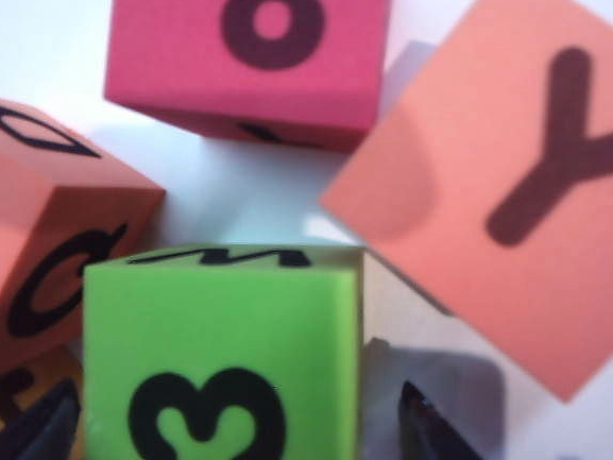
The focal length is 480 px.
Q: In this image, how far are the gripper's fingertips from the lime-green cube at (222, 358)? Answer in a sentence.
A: Measured at the fingertips, my distance to the lime-green cube at (222, 358) is 1.4 centimetres.
